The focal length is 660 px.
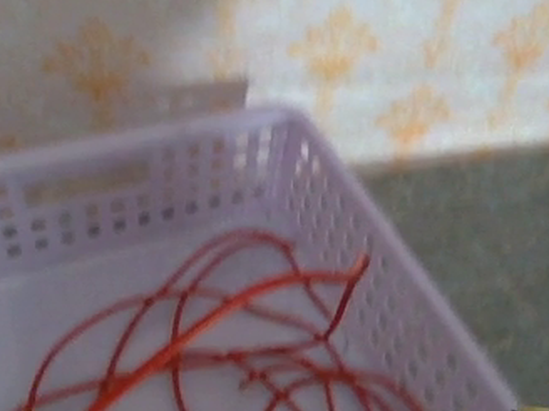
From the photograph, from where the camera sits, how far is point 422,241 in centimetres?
43.5

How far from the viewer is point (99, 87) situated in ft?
1.237

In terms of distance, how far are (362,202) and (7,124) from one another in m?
0.208

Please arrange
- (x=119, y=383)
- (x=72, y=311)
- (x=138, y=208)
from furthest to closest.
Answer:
(x=138, y=208) > (x=72, y=311) > (x=119, y=383)

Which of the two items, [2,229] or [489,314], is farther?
[489,314]

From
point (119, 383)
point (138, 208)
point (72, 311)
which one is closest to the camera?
point (119, 383)

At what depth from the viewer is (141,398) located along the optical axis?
0.331m

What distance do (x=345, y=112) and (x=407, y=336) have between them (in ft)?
0.587

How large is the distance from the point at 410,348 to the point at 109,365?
15.2 cm

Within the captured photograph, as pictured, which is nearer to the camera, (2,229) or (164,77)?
(2,229)

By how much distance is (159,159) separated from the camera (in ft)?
1.190

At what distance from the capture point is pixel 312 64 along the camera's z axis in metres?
0.408

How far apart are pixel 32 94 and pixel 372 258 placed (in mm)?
209

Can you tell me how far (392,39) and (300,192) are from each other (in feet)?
0.380

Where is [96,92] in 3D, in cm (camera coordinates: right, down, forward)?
(-10.3, -6.5, 37.9)

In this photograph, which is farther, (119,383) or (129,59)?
(129,59)

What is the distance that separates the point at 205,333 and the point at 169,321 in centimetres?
2.0

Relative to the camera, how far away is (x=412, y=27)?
16.12 inches

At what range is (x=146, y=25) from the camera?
0.357 metres

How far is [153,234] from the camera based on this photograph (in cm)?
39.4

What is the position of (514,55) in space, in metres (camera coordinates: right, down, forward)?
(0.165, -0.103, 0.452)

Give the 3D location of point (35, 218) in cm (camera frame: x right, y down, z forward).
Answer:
(-12.8, 0.7, 35.3)

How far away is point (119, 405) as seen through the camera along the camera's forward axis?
327 mm
